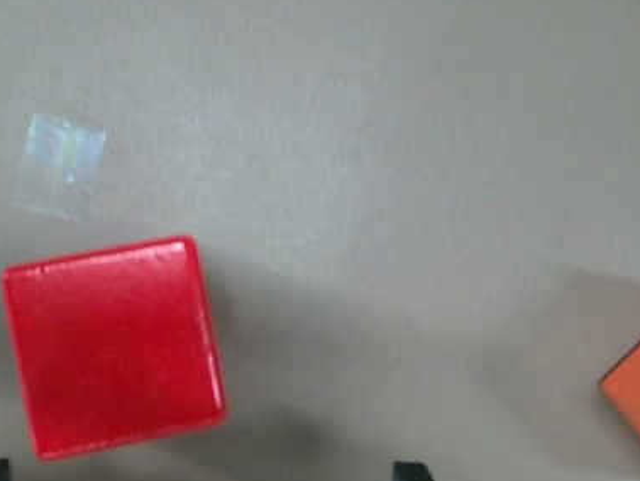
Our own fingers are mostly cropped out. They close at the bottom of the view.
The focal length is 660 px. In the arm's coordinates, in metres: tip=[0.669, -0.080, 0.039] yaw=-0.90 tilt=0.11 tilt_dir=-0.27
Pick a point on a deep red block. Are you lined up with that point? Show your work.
Deep red block: pixel (109, 324)
Spot straight below the gripper: (199, 417)
Gap right in the picture ~ -0.022 m
Gap up in the picture ~ 0.040 m
Picture right, in the arm's axes = (cos(yaw), sin(yaw)) = (cos(-0.90), sin(-0.90)) = (0.622, -0.783)
Picture up, in the arm's axes = (-sin(yaw), cos(yaw)) = (0.783, 0.622)
Move = gap right * picture right + gap up * picture up = -0.022 * (0.622, -0.783) + 0.040 * (0.783, 0.622) = (0.018, 0.042) m
Goal = tip + move = (0.669, -0.080) + (0.018, 0.042) = (0.687, -0.038) m
Length of the move = sqrt(0.018**2 + 0.042**2) = 0.046 m
Lined up (within 0.02 m)? 0.046 >= 0.02, so no
